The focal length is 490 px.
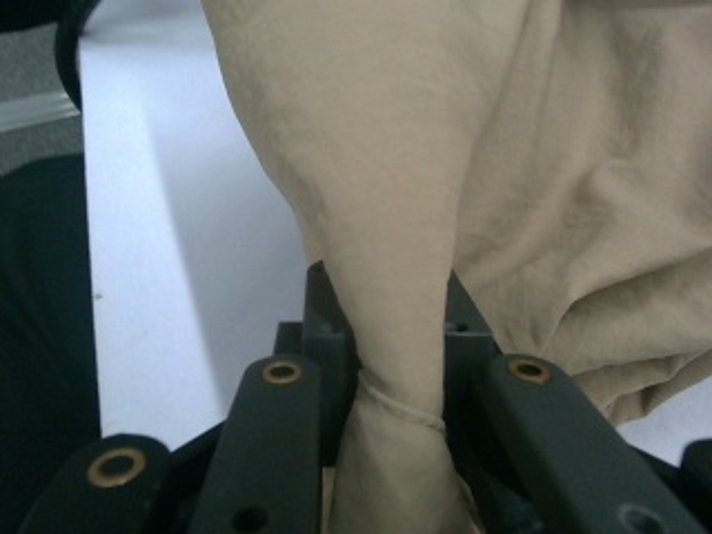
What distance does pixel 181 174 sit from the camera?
0.653ft

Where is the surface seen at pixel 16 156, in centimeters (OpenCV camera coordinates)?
(-77.3, -25.1, 105.3)

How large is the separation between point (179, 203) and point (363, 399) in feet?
0.467

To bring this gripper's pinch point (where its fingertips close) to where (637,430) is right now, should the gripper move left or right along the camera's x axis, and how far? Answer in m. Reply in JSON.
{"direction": "right", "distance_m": 0.080}

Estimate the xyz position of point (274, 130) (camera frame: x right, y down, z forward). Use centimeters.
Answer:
(-1.5, -2.5, 8.7)

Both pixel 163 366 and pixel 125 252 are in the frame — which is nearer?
pixel 163 366

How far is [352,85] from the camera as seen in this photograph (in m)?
0.086

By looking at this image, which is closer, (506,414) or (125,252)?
(506,414)

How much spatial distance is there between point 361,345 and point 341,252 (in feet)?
0.052

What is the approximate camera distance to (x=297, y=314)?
0.554 ft

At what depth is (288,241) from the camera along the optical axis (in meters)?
0.184

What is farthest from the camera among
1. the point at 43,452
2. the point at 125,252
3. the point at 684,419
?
the point at 43,452

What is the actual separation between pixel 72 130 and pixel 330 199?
1.252 m

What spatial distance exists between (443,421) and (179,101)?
20.1 cm

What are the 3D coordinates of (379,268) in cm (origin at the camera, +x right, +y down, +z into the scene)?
(0.4, 0.0, 7.9)

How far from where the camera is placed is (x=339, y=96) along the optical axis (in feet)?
0.279

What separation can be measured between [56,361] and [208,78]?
0.545 feet

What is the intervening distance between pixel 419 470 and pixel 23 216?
0.988ft

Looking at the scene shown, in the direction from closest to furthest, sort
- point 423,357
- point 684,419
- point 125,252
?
1. point 423,357
2. point 684,419
3. point 125,252

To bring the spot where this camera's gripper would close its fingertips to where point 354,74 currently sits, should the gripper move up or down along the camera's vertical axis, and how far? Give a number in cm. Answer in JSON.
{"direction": "up", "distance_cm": 4.1}

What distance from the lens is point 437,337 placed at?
0.079 meters

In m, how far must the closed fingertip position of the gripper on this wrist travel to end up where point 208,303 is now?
0.079

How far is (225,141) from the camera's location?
20.9 centimetres

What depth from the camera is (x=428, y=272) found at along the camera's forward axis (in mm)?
80

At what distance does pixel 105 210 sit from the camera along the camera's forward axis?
18.8 cm

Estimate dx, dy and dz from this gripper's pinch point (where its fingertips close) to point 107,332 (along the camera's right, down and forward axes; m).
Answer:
(-0.088, 0.016, 0.049)

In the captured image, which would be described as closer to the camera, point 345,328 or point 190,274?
point 345,328
